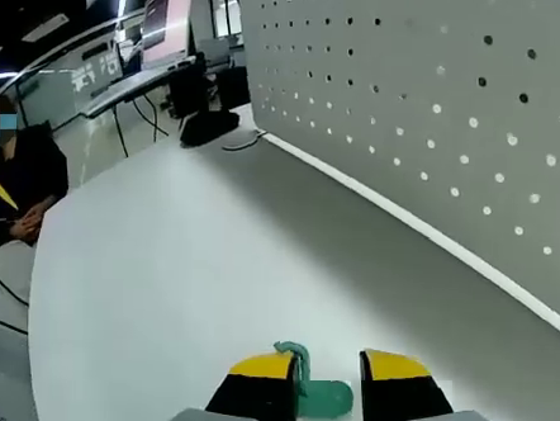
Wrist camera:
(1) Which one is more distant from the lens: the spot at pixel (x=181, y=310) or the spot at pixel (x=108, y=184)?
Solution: The spot at pixel (x=108, y=184).
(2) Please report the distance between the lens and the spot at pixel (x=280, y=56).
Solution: Roughly 25.0 cm.
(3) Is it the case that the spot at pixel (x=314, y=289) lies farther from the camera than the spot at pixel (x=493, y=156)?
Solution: Yes.
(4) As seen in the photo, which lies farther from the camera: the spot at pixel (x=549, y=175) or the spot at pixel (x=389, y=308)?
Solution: The spot at pixel (x=389, y=308).
